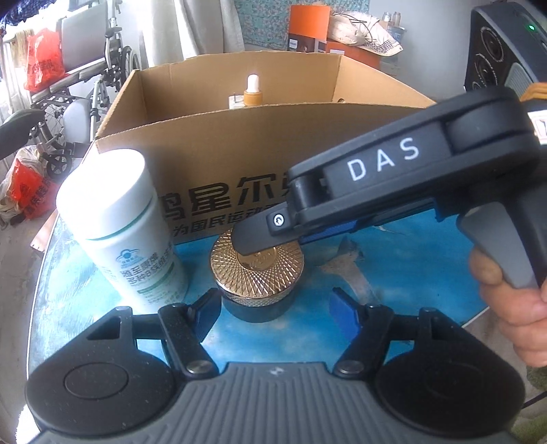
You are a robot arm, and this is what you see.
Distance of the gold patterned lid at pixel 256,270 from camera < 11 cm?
No.

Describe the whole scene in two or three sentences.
A black gripper reaches over a table covered in blue, where two round containers stand in front of an open box. A hand is visible at the right edge. Behind the table is a cluttered room with a metal-framed object, red bags and a pale curtain.

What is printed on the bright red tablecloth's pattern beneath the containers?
The surface beneath the containers is blue, not bright red.

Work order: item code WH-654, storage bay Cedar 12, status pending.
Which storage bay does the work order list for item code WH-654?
Cedar 12

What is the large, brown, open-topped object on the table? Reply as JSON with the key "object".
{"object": "cardboard box"}

